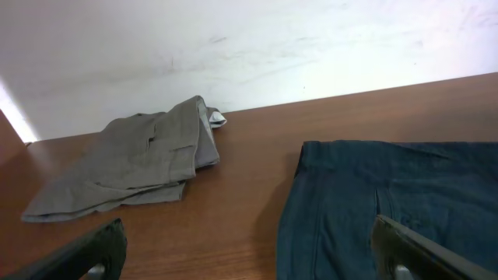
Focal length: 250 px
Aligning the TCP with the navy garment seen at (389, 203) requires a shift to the right.
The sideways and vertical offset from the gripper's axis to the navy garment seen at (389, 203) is 16.7 centimeters to the right and 12.8 centimeters down.
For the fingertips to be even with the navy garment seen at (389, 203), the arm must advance 16.6 centimeters.
